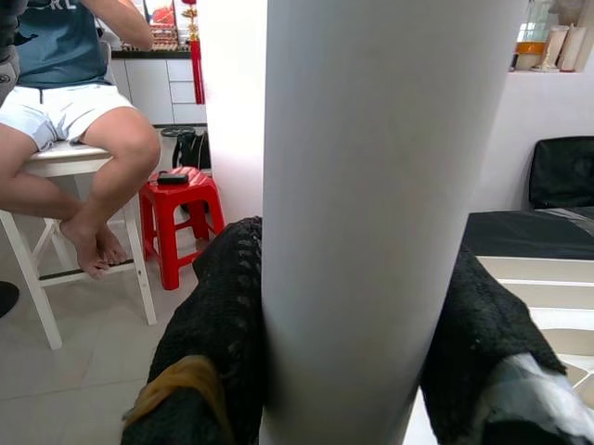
Operator: Could you estimate how far the leg near [371, 213] is from the camera? Measure in centimetres. Leave out the unit.
Robot: 5.1
Operator: Along the viewing direction, how far away is the white stool near [85, 166]? Measure in centimetres. Leave out the unit.
Robot: 94.6
Operator: Tell me: the point at [376, 426] or the point at [96, 68], which is nearer the camera?
Robot: point at [376, 426]
Operator: Quick one: depth of the person near [70, 112]? Measure in centimetres. Leave out the unit.
Robot: 93.0
Operator: Let me know the depth of the point at [338, 289]. Measure in centimetres. Leave out the unit.
Robot: 5.4
Operator: How far is the point at [135, 33] from where the picture was taken? Measure in centimetres. Leave out the unit.
Robot: 88.1
Operator: How far away does the point at [110, 158] sit from the point where this was shot? Measure in centimetres. Leave out the unit.
Robot: 96.8
Operator: Depth order question: does the point at [231, 251] come after the point at [52, 103] going away from the camera?
Robot: Nope.
